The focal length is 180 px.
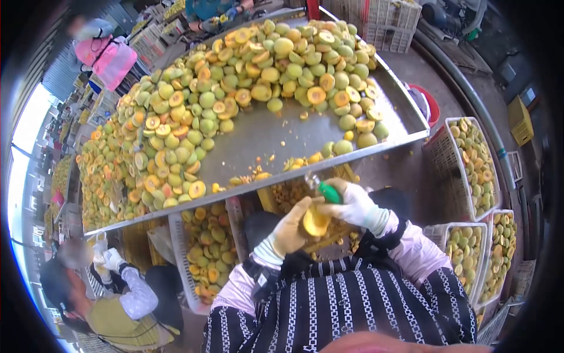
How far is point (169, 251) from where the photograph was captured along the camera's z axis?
80.9 centimetres

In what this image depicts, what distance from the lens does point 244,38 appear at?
0.487m

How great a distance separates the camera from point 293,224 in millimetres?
341

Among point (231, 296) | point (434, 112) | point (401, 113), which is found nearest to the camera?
point (231, 296)

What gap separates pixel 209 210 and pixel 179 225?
0.186 metres

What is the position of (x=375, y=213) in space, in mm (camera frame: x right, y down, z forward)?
(176, 67, 292)

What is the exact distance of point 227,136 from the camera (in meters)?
0.662

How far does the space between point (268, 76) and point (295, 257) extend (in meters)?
0.584

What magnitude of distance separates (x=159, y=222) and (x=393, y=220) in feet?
3.736

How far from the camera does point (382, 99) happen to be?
0.545 meters

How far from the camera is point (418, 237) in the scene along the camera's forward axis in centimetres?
25.2

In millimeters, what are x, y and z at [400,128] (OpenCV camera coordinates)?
(410, -165, 498)

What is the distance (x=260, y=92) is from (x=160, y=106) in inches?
14.74

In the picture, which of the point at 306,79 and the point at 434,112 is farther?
the point at 434,112

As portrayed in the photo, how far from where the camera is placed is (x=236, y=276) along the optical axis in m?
0.323

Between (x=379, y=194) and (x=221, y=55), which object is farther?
(x=379, y=194)

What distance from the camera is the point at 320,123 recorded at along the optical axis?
571mm

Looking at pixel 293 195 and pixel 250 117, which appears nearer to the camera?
pixel 250 117

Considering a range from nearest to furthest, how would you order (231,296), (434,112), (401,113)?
(231,296) < (401,113) < (434,112)

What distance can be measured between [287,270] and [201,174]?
451 mm

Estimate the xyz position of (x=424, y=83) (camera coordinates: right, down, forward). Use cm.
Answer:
(120.6, -77.5, 97.3)

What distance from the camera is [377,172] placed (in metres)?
0.873

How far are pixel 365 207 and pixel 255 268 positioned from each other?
24.0 cm
